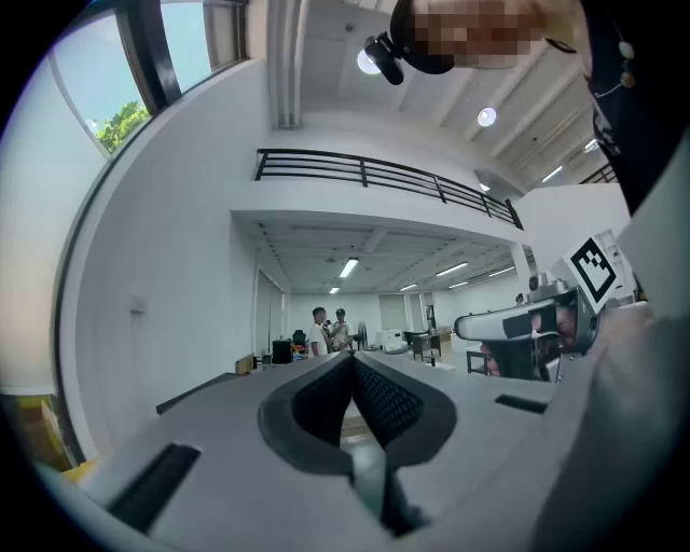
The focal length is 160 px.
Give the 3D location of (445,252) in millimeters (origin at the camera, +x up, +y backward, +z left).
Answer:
(494, -3413, -2294)

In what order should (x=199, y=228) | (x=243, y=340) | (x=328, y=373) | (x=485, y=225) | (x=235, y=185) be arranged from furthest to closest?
(x=485, y=225), (x=243, y=340), (x=235, y=185), (x=199, y=228), (x=328, y=373)

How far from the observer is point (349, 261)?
3057mm

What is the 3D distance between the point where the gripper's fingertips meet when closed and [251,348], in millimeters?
2664

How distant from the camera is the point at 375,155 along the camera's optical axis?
2475 mm

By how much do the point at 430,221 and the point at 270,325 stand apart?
13.397 feet

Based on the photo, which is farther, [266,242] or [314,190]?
[266,242]

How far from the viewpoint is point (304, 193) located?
1714 millimetres

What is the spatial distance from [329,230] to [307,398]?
8.391 ft

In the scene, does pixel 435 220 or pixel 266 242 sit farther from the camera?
pixel 266 242

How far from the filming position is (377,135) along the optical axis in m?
2.670

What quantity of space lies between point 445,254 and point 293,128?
13.847 ft

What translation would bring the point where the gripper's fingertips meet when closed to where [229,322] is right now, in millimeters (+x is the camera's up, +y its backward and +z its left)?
(-482, -1405, 1292)

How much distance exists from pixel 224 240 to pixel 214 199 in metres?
0.441

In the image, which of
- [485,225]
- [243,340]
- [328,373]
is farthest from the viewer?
[485,225]

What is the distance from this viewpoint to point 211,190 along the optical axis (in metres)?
1.072

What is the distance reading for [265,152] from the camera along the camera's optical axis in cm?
196.0

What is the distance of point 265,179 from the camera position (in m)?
1.869

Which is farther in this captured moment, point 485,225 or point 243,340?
point 485,225

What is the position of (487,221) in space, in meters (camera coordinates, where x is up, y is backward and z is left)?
(0.996, -2.427, -2.668)

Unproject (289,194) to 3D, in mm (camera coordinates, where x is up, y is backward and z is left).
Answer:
(898, -1672, 644)

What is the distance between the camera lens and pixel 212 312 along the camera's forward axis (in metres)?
1.218

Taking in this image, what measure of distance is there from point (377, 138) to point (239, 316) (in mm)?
3871

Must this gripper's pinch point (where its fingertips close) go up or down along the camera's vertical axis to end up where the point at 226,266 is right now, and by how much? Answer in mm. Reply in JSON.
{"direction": "up", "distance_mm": 131}

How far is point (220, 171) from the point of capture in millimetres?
1135

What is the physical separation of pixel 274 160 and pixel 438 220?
2.519 meters

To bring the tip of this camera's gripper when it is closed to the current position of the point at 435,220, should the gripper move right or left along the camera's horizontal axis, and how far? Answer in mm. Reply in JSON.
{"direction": "right", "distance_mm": 1230}
